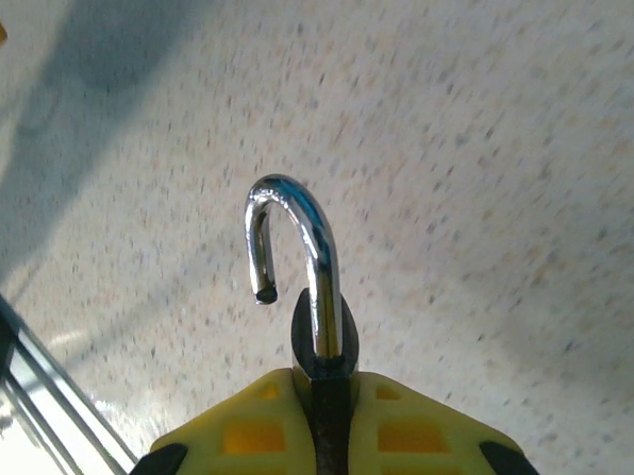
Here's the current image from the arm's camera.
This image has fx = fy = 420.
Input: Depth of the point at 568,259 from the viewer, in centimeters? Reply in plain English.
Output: About 13 centimeters from the camera.
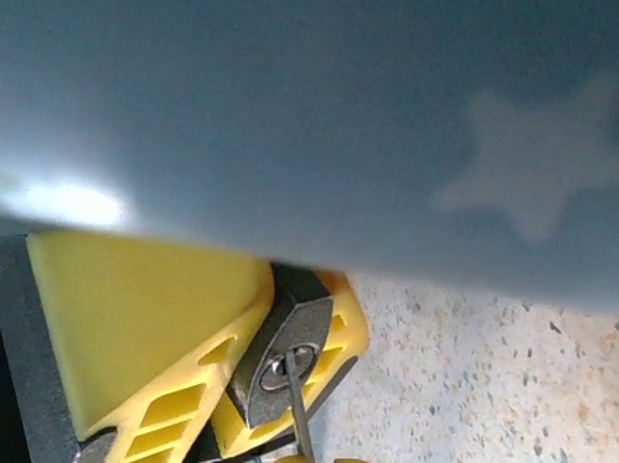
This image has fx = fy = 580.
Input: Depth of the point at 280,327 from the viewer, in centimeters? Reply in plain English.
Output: About 9 centimeters from the camera.
